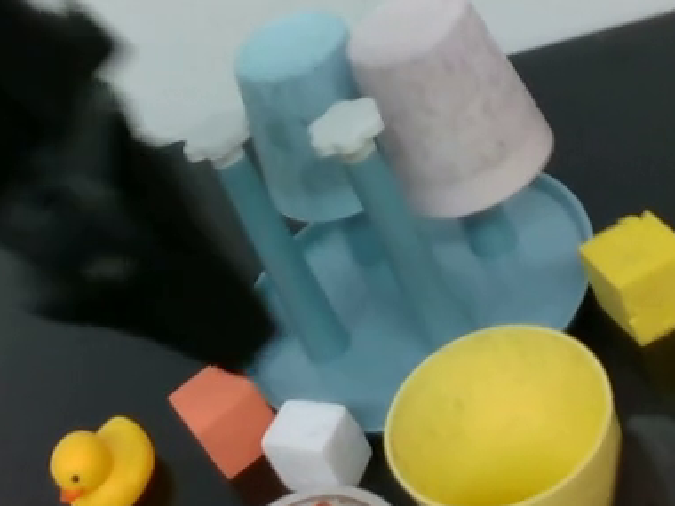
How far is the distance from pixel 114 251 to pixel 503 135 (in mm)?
220

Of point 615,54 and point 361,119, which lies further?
point 615,54

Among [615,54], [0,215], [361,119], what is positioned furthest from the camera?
[615,54]

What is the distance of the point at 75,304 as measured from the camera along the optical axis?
0.862 ft

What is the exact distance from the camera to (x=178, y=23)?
25.85 inches

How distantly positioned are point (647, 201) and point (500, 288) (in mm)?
76

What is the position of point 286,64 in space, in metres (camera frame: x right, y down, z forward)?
(-0.020, -0.076, 0.430)

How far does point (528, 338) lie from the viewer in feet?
1.163

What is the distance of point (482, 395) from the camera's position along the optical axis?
1.197 feet

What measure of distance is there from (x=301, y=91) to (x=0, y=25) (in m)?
0.207

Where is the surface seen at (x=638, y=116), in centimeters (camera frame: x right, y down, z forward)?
(14.5, -6.6, 53.0)

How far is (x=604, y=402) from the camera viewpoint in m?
0.324

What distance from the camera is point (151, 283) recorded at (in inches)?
10.33

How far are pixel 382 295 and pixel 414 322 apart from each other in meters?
0.026

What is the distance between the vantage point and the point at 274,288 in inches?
18.50

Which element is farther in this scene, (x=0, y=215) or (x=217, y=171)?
(x=217, y=171)

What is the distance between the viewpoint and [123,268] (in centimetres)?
25.7

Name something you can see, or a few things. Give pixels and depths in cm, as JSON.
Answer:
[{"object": "light blue cup", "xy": [301, 105], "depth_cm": 43.0}, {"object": "pale pink cup", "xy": [446, 105], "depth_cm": 42.0}]
